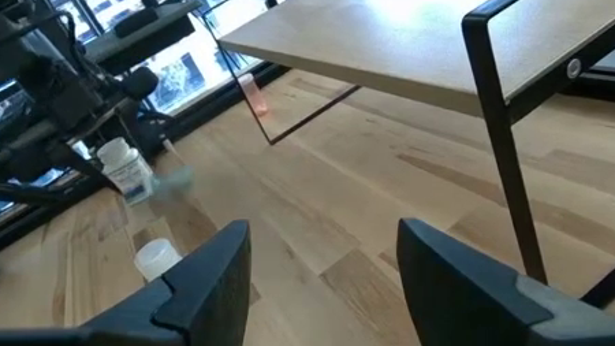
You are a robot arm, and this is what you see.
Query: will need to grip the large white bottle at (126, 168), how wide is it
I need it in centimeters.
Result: roughly 4 centimeters
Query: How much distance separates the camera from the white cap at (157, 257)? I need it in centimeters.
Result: roughly 35 centimeters
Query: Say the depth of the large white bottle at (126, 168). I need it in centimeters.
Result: roughly 54 centimeters
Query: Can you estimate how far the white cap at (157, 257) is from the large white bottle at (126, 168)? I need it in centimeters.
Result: roughly 22 centimeters
